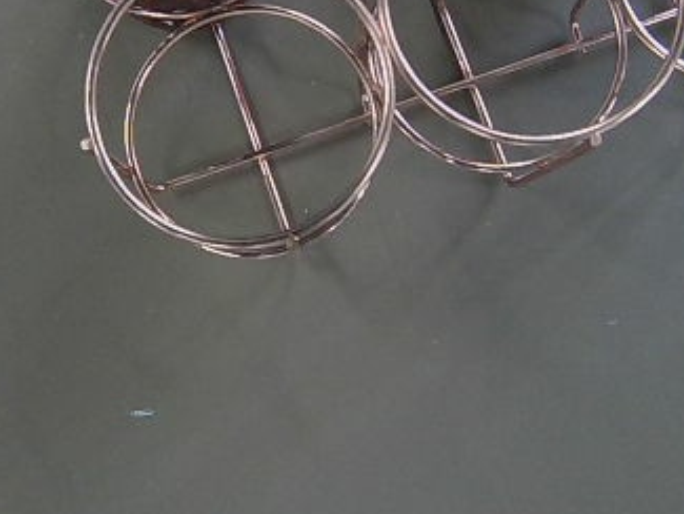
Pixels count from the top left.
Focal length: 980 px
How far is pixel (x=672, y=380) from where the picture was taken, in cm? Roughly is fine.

Looks like 38 centimeters.

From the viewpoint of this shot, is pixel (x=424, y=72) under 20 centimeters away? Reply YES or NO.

NO

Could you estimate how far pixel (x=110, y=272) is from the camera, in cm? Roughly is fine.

38 centimeters from the camera.

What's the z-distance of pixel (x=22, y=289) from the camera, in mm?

About 376 millimeters from the camera.

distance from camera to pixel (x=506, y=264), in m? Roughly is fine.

Pixel (x=506, y=264) sits about 0.38 meters away.

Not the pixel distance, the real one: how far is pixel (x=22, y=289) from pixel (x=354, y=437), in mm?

Around 140 millimeters.

